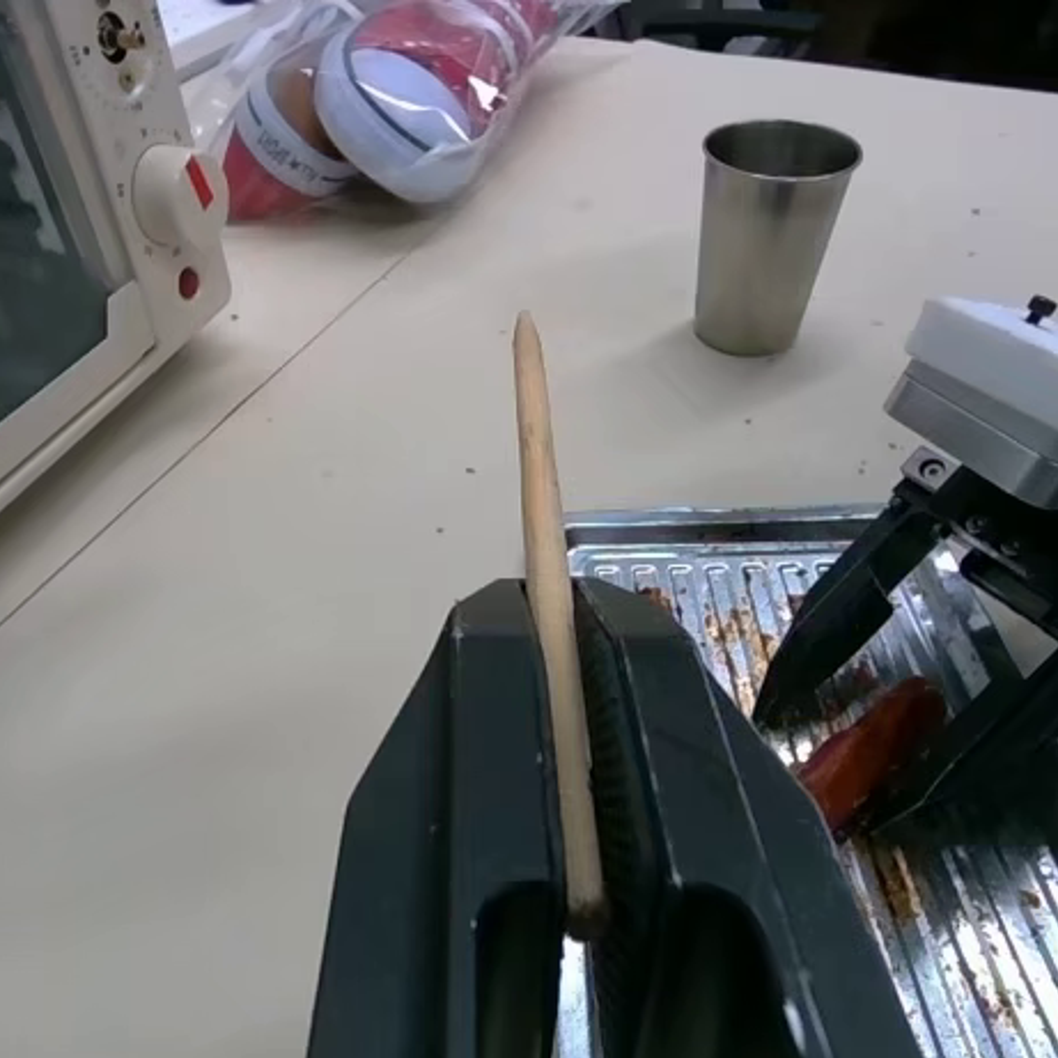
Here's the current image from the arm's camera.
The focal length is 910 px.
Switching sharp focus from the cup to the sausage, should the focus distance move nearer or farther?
nearer
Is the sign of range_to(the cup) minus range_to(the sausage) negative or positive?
positive
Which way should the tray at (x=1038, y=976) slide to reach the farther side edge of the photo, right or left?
left
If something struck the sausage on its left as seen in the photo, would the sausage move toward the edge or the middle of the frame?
the edge
